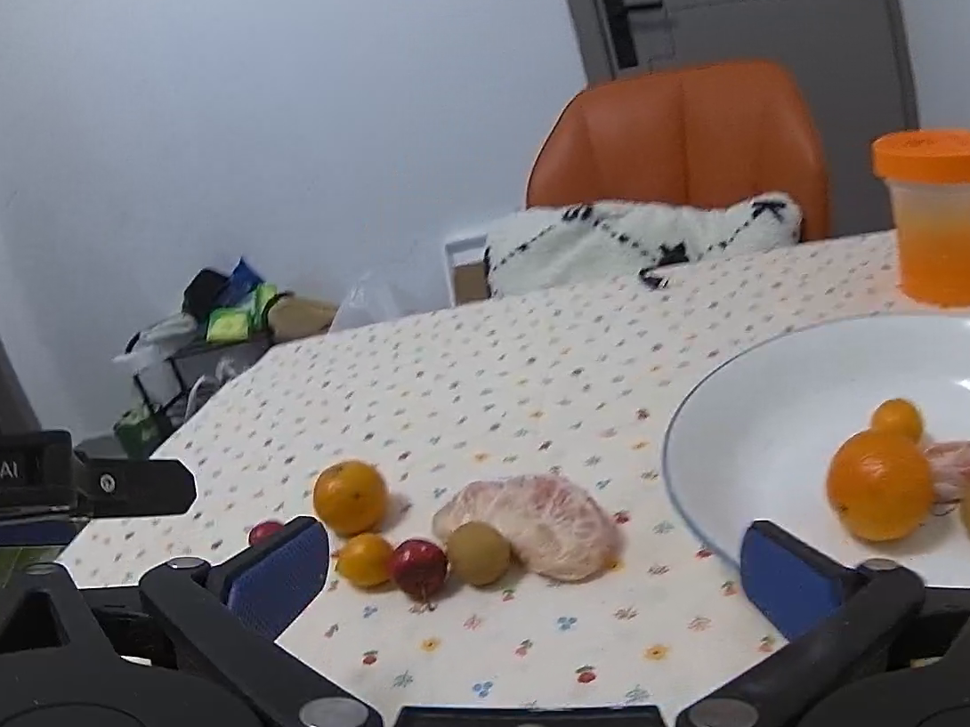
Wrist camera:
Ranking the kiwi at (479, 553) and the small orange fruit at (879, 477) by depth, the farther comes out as the kiwi.
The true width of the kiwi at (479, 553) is 2.7 cm.
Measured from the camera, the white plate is 28.8 cm away.
